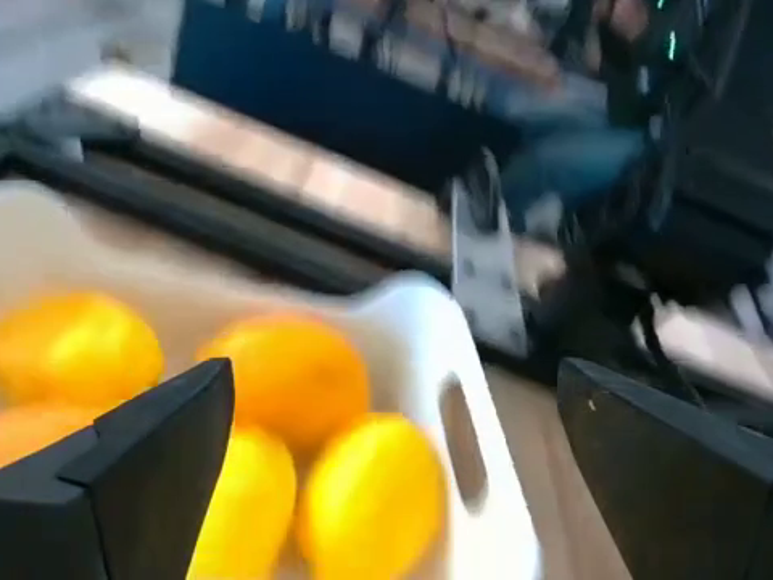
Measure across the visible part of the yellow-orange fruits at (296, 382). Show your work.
Physical size ≈ 5.8 cm
Edge pixels: (264, 314), (325, 442)
Size in the image = √((325 − 264)² + (442 − 314)²) = 142 px
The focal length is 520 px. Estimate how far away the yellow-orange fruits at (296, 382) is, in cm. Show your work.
Depth = focal length × physical size ÷ size in the image = 520 × 5.8 ÷ 142 = 21.2 cm
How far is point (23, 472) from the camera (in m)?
0.060
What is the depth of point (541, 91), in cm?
121.6
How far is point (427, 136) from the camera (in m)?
1.291
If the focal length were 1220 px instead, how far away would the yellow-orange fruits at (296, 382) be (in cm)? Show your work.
Depth = focal length × physical size ÷ size in the image = 1220 × 5.8 ÷ 142 = 49.8 cm
